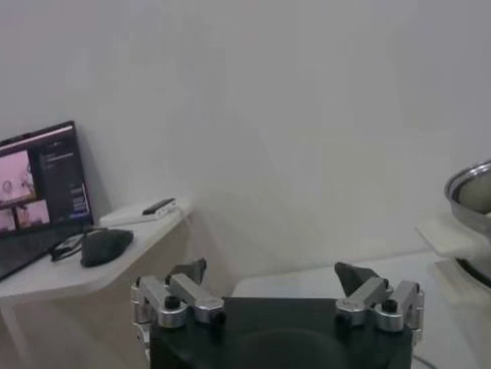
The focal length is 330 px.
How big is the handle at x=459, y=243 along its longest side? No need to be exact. approx. 3 inches
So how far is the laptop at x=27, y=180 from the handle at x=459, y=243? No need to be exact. approx. 36 inches
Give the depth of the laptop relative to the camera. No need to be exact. approx. 32 inches
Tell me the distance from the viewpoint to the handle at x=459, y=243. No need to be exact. approx. 12 inches
